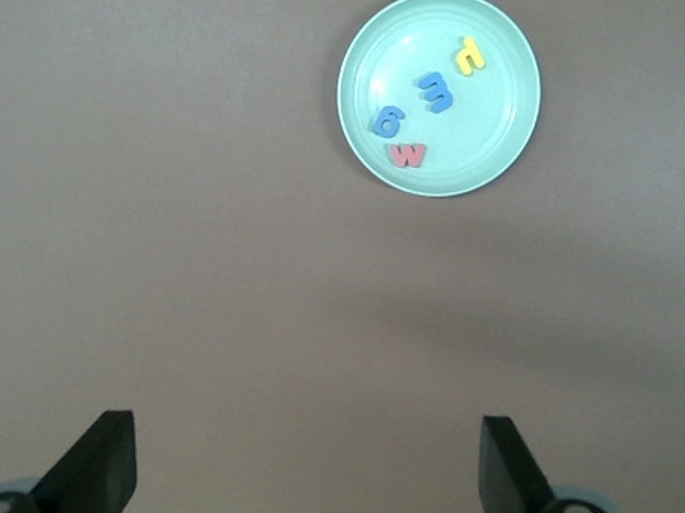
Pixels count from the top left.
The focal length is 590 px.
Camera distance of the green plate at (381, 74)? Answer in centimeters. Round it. The green plate at (381, 74) sits about 58 cm away.
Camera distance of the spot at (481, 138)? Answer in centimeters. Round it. The spot at (481, 138) sits about 60 cm away.
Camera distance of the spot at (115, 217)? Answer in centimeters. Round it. The spot at (115, 217) sits about 63 cm away.
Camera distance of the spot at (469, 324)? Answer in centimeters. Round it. The spot at (469, 324) sits about 65 cm away.
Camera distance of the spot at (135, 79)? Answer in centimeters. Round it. The spot at (135, 79) sits about 60 cm away.
